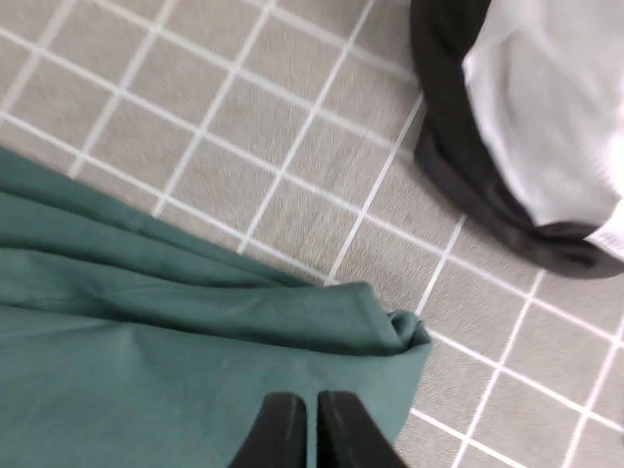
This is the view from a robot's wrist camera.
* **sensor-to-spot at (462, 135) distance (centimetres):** 35.7
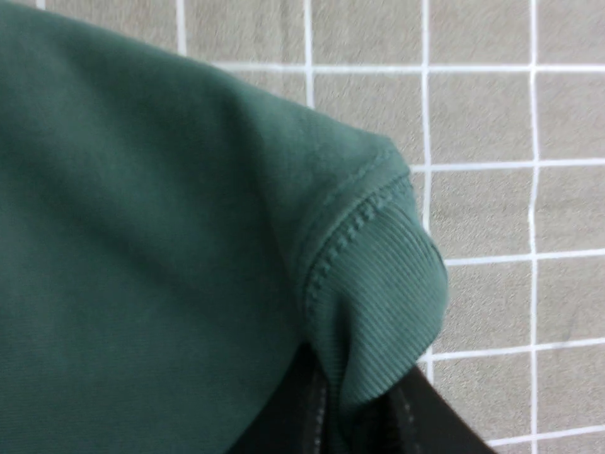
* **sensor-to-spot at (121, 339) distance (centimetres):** 15.2
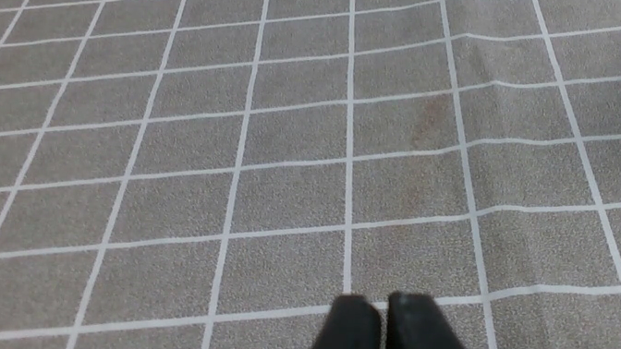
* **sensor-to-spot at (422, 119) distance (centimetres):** 36.6
